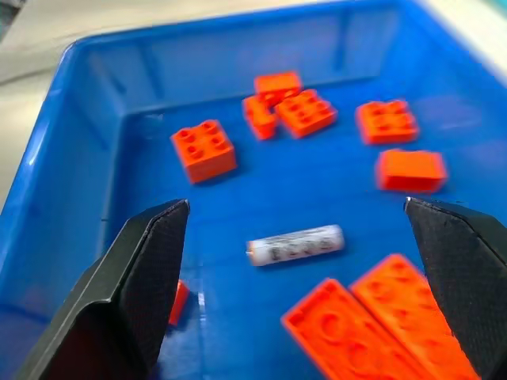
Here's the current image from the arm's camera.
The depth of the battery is sixteen centimetres.
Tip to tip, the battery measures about five centimetres.
